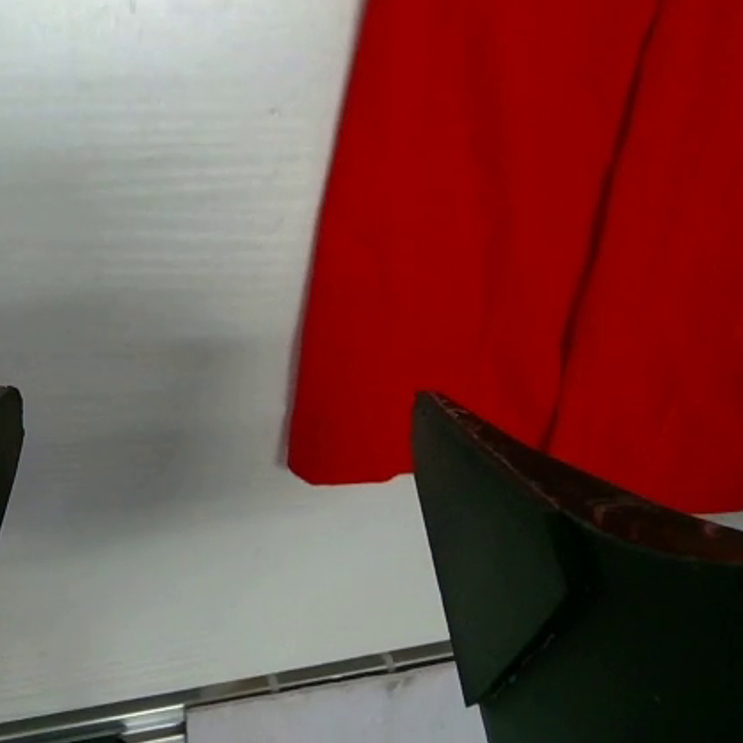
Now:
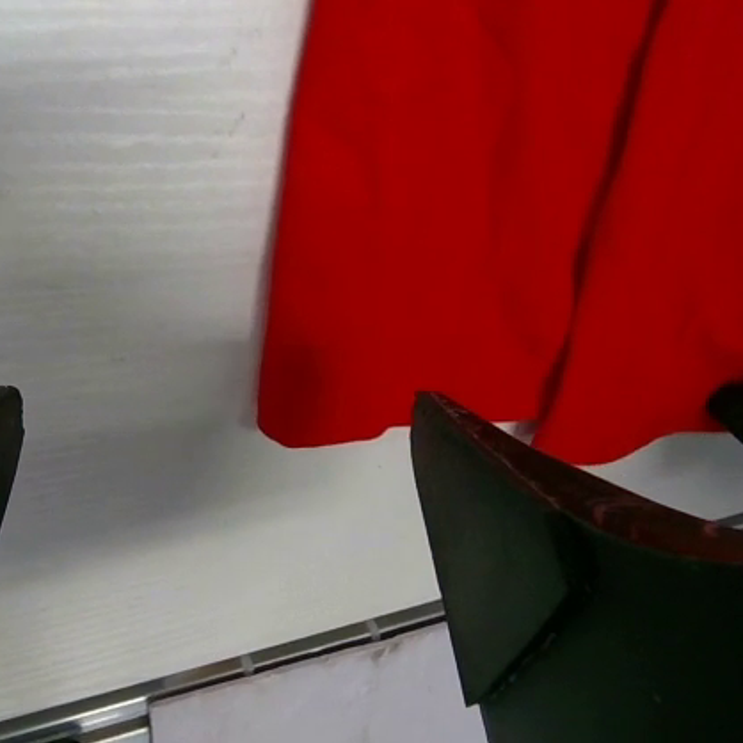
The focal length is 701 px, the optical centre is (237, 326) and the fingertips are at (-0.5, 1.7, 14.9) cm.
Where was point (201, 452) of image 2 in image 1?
[240, 485]
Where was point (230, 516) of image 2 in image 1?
[262, 543]
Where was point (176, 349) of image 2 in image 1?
[223, 399]
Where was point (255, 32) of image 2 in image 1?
[293, 156]
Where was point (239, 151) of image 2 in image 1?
[279, 246]
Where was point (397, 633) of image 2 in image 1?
[410, 668]
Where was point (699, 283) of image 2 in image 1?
[677, 366]
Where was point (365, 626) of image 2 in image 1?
[381, 658]
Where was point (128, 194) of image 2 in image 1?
[189, 277]
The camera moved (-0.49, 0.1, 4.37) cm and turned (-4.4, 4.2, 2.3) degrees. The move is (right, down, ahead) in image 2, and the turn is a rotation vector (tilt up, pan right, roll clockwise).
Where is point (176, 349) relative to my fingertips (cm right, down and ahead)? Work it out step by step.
Match in image 1: (223, 399)
Lens distortion: small
With the camera's turn undone = (223, 399) rotated by (4.4, -4.2, -2.3) degrees = (173, 347)
Disparity in x = 173 - 176 = -3 px, too small to triangulate
Depth ~ 18.8 cm
Right of the camera = (x - centre x) * depth / focal length = (176 - 237) * 18.8 / 701 = -1.6 cm
Down from the camera = (y - centre y) * depth / focal length = (349 - 326) * 18.8 / 701 = 0.6 cm
Offset = (right, down, depth) - fingertips = (-1.6, 0.6, 18.8) - (-0.5, 1.7, 14.9) = (-1.1, -1.1, 3.9) cm
Between the fingers? no
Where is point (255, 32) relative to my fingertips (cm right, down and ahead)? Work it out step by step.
Match in image 1: (293, 156)
Lens distortion: small
With the camera's turn undone = (293, 156) rotated by (4.4, -4.2, -2.3) degrees = (234, 97)
Disparity in y = 97 - 32 = 65 px
Pixels from centre = 97 - 326 = -229 px
Depth = (focal length * move down - pixels from centre * move ahead) / disparity = (701 * 0.1 - (-229) * 4.37) / 65 = (70.1 - (-1000.73)) / 65 = 1070.83 / 65 = 16.5 cm
Right of the camera = (x - centre x) * depth / focal length = (255 - 237) * 16.5 / 701 = 0.4 cm
Down from the camera = (y - centre y) * depth / focal length = (32 - 326) * 16.5 / 701 = -6.9 cm
Offset = (right, down, depth) - fingertips = (0.4, -6.9, 16.5) - (-0.5, 1.7, 14.9) = (0.9, -8.6, 1.6) cm
Between the fingers? no
